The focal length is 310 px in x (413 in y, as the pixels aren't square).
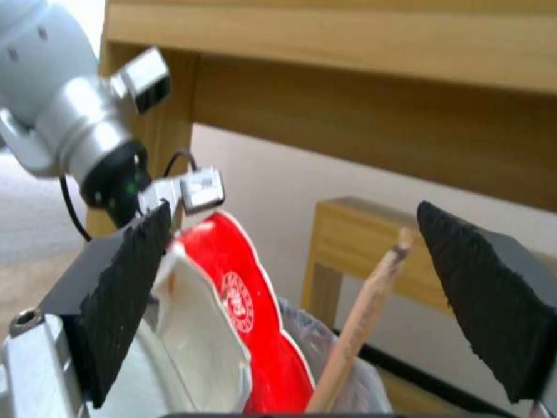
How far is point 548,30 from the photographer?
0.43 metres

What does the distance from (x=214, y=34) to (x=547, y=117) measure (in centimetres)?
73.7

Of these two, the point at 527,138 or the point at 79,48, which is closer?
the point at 79,48

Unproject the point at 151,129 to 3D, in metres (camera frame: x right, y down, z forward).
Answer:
(-0.404, -0.189, 0.953)

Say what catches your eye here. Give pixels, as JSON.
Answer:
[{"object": "packet", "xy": [252, 315]}]

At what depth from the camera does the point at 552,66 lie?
0.43m

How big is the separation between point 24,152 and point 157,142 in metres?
0.76

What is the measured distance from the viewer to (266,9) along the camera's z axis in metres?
0.60

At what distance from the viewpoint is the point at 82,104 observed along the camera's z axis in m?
0.25

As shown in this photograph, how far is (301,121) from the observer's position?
93.6cm

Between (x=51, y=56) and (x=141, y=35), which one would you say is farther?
(x=141, y=35)

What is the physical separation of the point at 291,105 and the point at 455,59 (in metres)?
0.53

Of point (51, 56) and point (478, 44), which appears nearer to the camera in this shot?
point (51, 56)

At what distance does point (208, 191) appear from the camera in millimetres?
276

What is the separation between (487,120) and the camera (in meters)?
0.73

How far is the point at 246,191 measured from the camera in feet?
4.33

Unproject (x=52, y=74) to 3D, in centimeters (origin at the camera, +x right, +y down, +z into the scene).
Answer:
(-18.7, -8.4, 24.6)

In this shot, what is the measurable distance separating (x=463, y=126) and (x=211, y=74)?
773 mm
